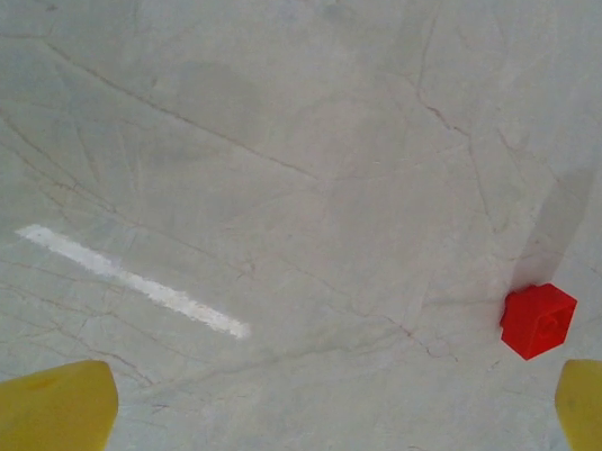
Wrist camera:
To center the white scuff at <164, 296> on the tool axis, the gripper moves 59 mm left and 20 mm down.
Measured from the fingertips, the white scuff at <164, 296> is 85 mm away.
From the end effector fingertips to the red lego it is 181 mm.
